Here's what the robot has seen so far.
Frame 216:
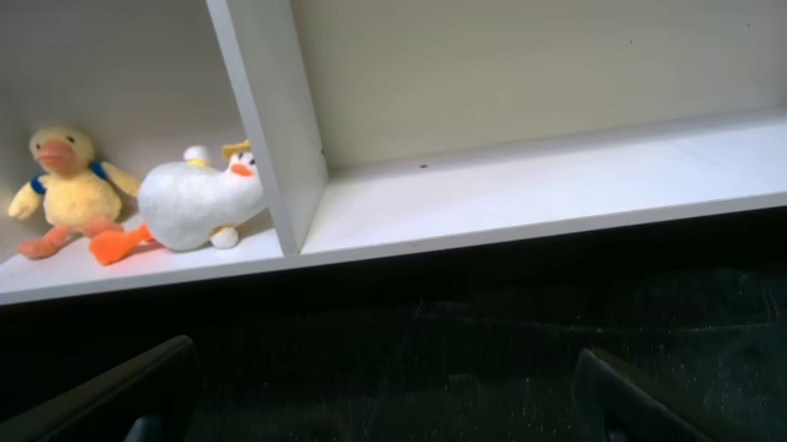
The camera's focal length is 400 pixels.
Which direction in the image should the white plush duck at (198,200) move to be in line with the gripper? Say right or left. Right.
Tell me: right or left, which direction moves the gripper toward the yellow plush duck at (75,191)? Left.
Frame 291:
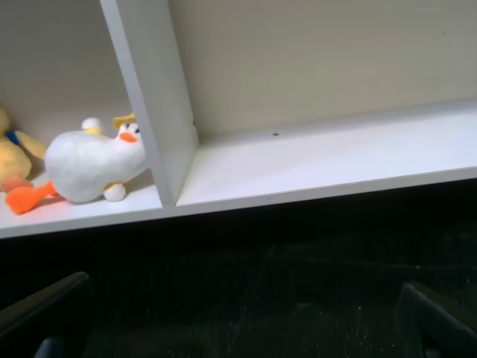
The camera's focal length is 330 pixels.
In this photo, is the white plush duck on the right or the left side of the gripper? Left.
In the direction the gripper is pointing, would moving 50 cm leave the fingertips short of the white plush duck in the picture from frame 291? No.
